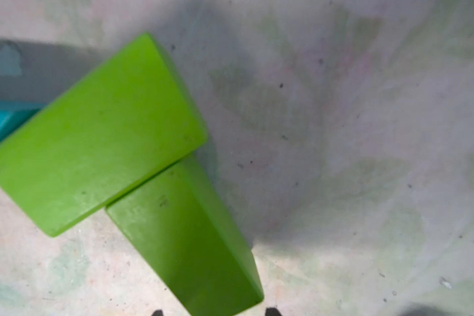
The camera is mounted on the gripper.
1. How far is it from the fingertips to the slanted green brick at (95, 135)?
roughly 79 millimeters
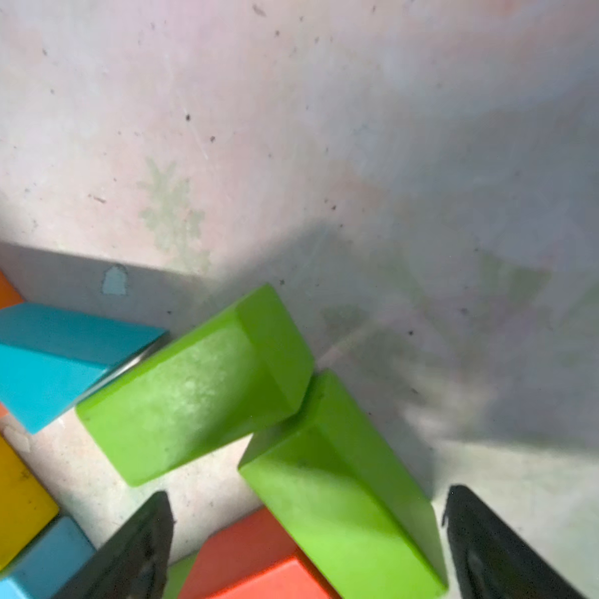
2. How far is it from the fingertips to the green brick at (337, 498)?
roughly 11 millimeters
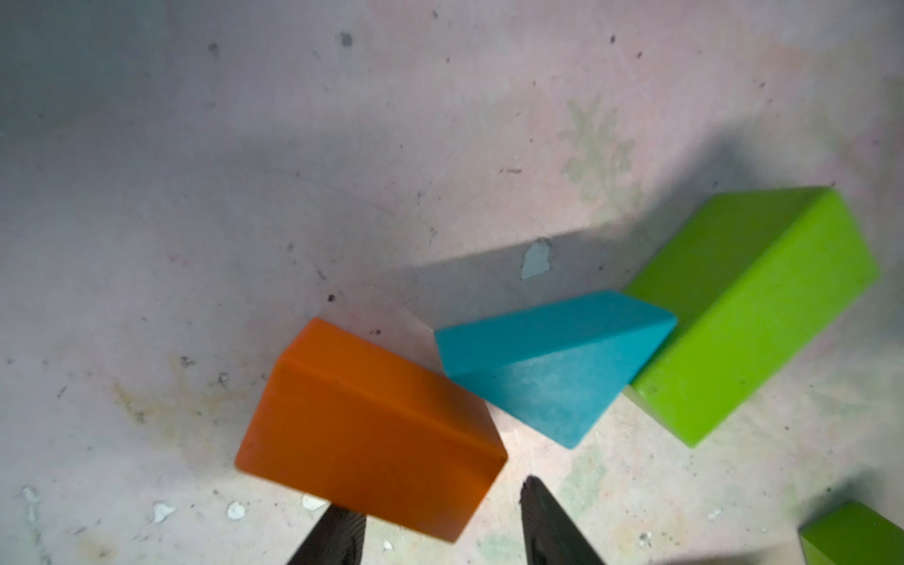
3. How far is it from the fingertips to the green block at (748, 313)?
roughly 87 millimeters
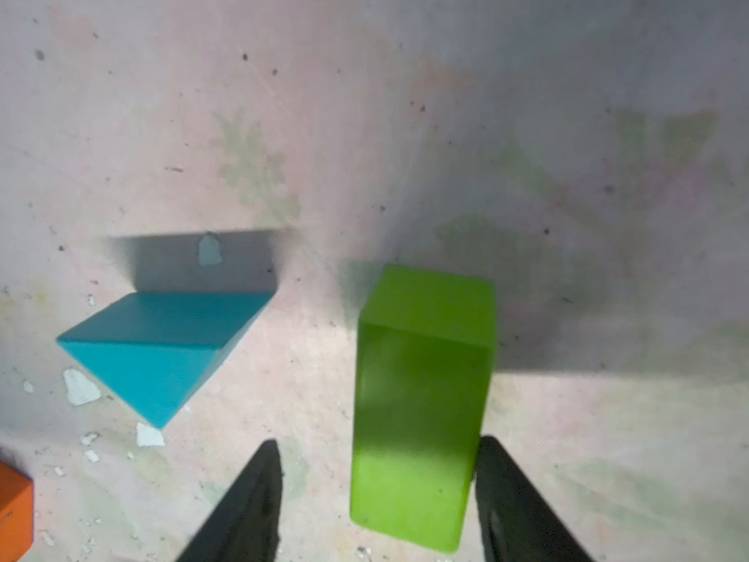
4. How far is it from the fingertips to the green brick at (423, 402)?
roughly 24 millimeters
